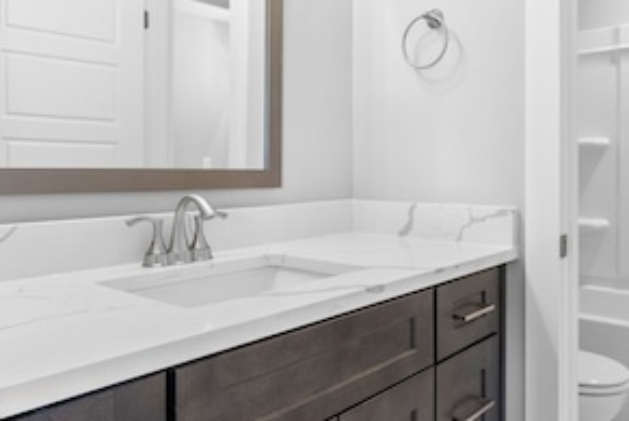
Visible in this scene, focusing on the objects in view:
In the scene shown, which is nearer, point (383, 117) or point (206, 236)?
point (206, 236)

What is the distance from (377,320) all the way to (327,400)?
17cm

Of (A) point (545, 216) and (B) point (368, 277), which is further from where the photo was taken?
(A) point (545, 216)

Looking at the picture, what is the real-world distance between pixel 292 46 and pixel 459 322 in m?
0.92

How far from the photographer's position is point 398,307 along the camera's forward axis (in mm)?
1182

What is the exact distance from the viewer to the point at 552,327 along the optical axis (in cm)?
149

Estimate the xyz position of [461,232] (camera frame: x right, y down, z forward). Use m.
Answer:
(0.42, 0.06, 1.65)

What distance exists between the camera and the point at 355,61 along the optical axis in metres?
1.92

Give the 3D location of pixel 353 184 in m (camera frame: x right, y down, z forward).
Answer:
(0.14, -0.09, 1.95)

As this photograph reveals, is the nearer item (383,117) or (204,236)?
(204,236)

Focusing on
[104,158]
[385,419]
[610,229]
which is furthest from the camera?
[610,229]

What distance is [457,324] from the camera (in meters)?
1.36

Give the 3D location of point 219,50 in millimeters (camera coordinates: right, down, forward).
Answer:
(-241, -422, 1569)

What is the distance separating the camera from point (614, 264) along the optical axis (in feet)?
9.64

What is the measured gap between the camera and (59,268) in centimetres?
129

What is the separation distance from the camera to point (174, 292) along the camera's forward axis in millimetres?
1365

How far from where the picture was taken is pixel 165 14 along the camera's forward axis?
56.9 inches

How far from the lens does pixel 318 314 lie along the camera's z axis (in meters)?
1.01

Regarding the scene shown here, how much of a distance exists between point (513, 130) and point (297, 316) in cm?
89

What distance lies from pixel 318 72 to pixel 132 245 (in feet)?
2.53

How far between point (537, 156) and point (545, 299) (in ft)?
1.19

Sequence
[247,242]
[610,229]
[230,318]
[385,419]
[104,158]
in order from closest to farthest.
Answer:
[230,318] → [385,419] → [104,158] → [247,242] → [610,229]

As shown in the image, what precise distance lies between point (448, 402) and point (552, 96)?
2.53 ft
